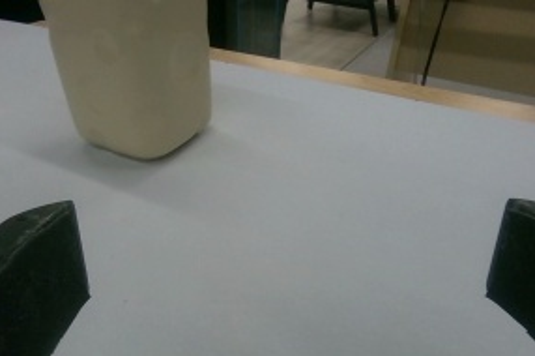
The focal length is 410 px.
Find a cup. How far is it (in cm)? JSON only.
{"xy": [130, 44], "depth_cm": 22.5}
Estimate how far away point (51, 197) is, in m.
0.248
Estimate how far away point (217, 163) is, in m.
0.281
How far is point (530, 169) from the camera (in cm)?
27.5
